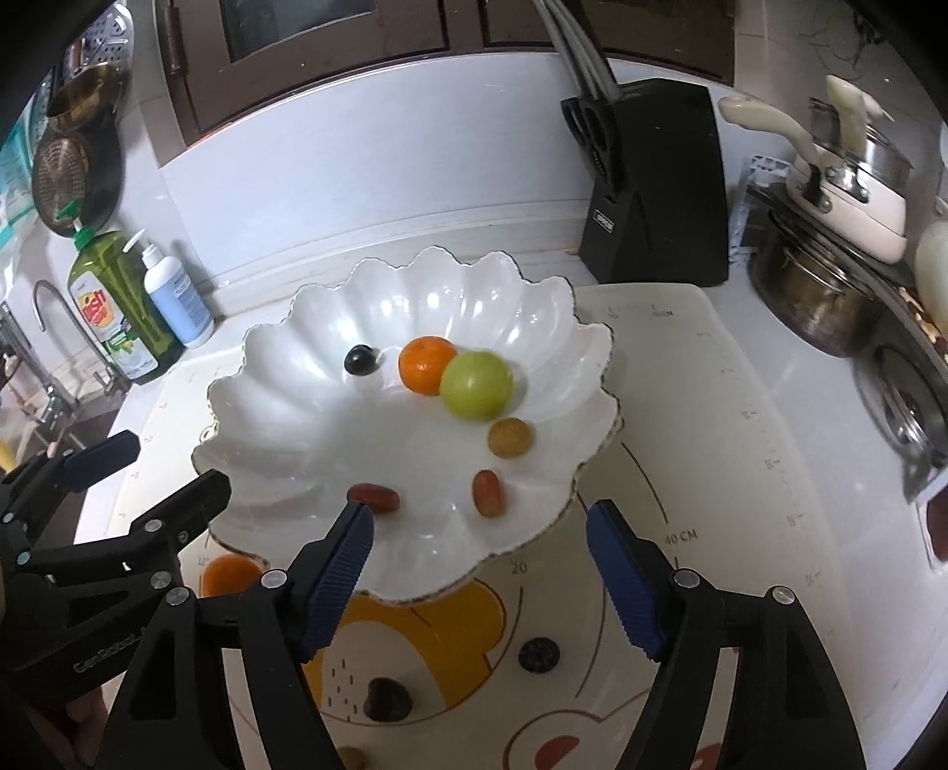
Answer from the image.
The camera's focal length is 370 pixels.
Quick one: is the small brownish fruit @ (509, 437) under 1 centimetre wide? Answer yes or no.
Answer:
no
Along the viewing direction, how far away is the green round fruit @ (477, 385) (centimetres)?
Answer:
approx. 23.3 centimetres
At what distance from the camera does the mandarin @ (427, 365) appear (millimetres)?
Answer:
approx. 255 millimetres
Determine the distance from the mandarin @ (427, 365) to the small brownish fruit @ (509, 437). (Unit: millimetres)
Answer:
approx. 80 millimetres
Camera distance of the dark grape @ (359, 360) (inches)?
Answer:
approx. 11.2 inches
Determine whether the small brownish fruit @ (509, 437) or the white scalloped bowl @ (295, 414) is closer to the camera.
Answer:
the small brownish fruit
